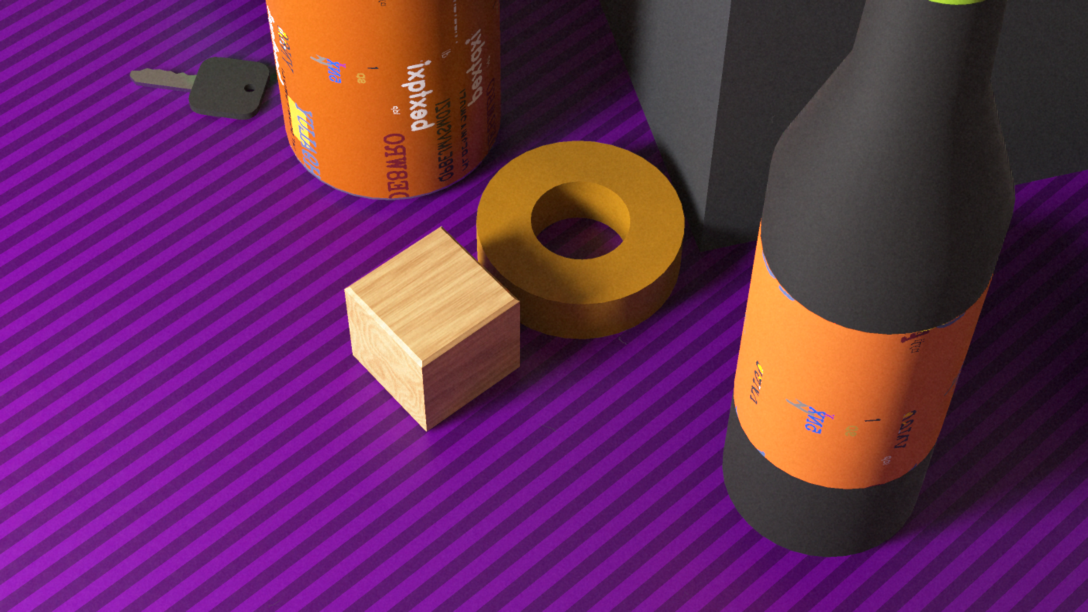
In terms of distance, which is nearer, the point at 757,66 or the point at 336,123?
the point at 757,66

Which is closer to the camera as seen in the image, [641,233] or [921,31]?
[921,31]

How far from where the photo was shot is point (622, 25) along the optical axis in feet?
2.188

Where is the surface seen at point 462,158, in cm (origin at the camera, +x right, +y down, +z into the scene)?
(-2.7, -4.9, 63.1)

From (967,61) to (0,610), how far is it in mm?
317

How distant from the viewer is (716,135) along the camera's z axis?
580 millimetres

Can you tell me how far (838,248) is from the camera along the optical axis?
0.450 meters

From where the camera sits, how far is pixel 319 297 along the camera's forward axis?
2.019 ft

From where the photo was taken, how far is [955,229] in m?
0.445

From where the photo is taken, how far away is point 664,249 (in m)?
0.604

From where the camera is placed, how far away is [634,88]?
670 millimetres

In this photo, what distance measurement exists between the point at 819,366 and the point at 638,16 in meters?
0.196

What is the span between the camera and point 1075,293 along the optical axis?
61.9cm

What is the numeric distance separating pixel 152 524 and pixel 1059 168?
1.055 feet

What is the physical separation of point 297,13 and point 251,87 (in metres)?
0.098

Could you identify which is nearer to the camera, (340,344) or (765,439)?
(765,439)

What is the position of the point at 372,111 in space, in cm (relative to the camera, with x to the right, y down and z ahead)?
(-5.4, -6.1, 59.8)
